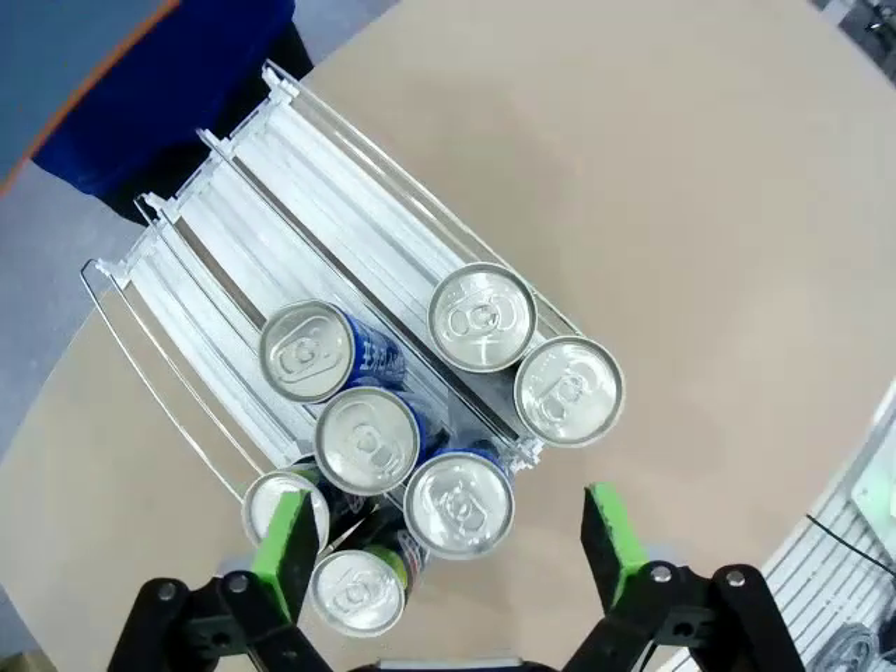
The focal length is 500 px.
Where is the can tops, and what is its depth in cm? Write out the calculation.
Location: (367, 438)
Edges: (367, 388), (367, 496)
Size in pixels = 496 - 388 = 108 px
True size ≈ 5.1 cm
Depth = focal length · true size / size in pixels = 500 · 5.1 / 108 = 23.6 cm
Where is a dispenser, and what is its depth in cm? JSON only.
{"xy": [268, 184], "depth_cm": 39.6}
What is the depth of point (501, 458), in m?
0.358
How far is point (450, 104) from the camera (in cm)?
39.2
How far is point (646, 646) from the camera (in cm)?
7.4
